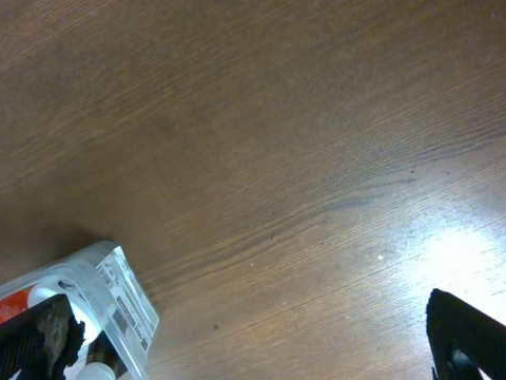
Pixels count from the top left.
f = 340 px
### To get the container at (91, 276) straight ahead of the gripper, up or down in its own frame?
down

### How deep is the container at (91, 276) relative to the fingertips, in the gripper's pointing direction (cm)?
14.9 cm

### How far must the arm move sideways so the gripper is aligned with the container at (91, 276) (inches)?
4.7 in to the left

